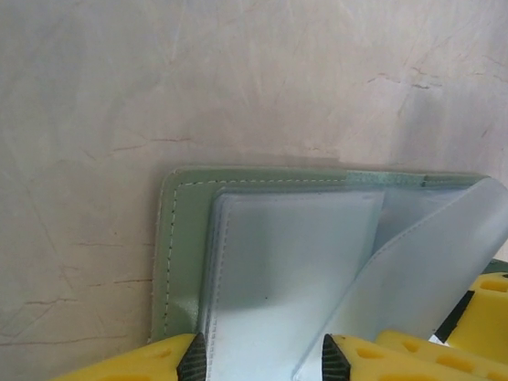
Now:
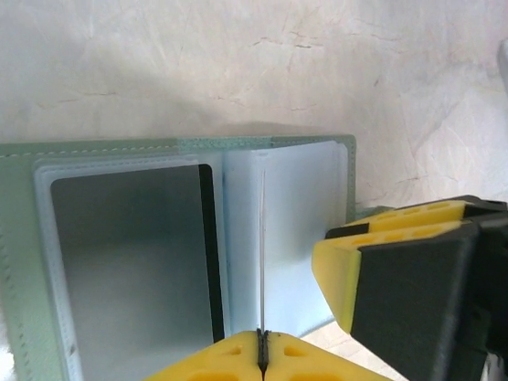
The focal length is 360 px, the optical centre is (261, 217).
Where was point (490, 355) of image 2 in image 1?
out of view
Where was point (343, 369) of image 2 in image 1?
on the gripper
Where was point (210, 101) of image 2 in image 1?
[304, 152]
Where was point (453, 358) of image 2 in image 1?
out of view
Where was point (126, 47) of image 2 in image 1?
[215, 77]
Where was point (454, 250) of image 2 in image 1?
out of view
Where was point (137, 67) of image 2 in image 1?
[225, 104]
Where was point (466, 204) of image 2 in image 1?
out of view
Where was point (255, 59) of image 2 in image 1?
[365, 100]
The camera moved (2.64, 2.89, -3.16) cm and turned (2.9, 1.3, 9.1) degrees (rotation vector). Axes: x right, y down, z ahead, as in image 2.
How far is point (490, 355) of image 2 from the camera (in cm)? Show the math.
Match in image 1: out of view, so can't triangulate
Depth by eye ≈ 13.2 cm
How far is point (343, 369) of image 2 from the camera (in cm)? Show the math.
Match in image 1: it moves with the camera, so can't triangulate
Depth by eye ≈ 7.0 cm
